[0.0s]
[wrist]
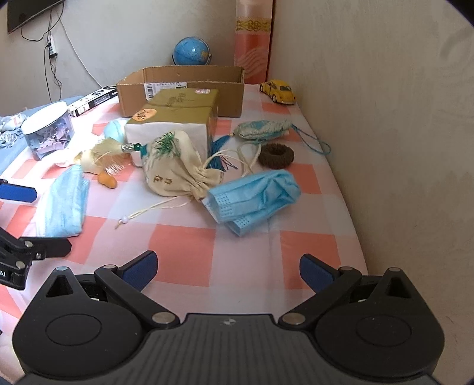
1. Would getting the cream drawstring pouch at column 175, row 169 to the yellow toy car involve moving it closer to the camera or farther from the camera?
farther
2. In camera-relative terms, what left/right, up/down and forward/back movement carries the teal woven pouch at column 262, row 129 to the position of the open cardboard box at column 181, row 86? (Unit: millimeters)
123 to the left; 90 up; 33 forward
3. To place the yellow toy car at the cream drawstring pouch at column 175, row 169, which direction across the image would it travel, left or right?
left
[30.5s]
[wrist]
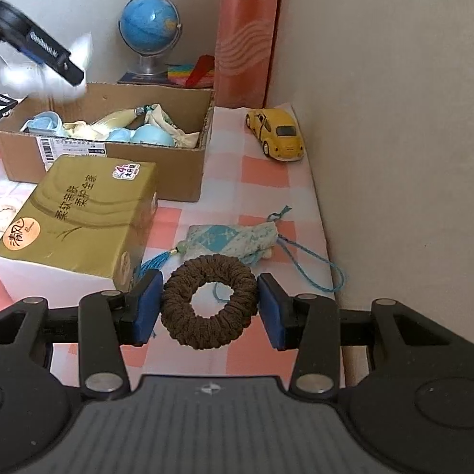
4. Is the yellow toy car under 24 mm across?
nope
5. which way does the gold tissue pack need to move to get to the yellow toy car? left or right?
right
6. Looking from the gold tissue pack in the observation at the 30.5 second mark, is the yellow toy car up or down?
up
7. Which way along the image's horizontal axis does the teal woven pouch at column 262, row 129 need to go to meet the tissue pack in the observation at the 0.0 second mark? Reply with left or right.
left
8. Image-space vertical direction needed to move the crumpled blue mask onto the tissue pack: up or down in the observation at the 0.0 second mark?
up
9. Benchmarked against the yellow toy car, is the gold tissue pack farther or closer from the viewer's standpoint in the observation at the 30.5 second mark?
closer
